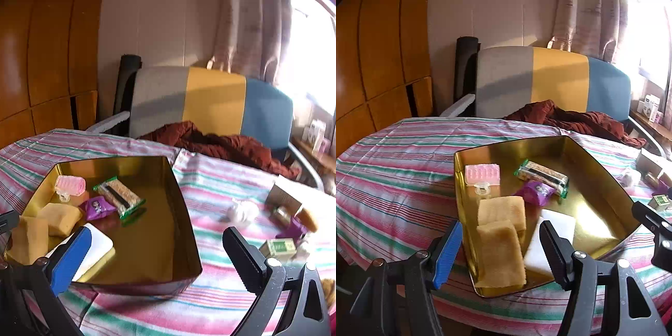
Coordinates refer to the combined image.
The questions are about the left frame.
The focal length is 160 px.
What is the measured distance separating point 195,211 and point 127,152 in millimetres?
296

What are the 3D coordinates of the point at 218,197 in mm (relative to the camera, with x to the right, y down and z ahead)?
(113, 66, 340)

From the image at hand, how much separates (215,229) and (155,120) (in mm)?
916

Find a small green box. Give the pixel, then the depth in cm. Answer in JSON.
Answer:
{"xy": [279, 248], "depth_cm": 19.7}

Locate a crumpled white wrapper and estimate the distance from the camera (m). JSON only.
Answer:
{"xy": [243, 211], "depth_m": 0.263}

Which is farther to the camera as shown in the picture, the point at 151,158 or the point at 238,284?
the point at 151,158

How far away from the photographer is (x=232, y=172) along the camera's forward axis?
17.32 inches

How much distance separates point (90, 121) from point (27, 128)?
2.192 ft

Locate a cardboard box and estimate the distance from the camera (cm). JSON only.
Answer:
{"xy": [284, 196], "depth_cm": 31.8}

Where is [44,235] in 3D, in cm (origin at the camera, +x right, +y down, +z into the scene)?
(-17.8, 9.5, 16.3)

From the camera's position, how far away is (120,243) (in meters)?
0.22

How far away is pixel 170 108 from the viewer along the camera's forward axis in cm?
100.0

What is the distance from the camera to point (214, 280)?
0.586ft

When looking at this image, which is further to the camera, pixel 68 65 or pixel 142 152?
pixel 68 65

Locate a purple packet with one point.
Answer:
[292,228]

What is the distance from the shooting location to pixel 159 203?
310 millimetres

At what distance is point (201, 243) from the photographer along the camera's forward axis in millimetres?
236

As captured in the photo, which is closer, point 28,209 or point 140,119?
point 28,209

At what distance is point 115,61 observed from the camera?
3.821 feet

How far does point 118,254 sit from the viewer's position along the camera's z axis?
205 millimetres

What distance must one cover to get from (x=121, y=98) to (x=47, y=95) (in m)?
0.57
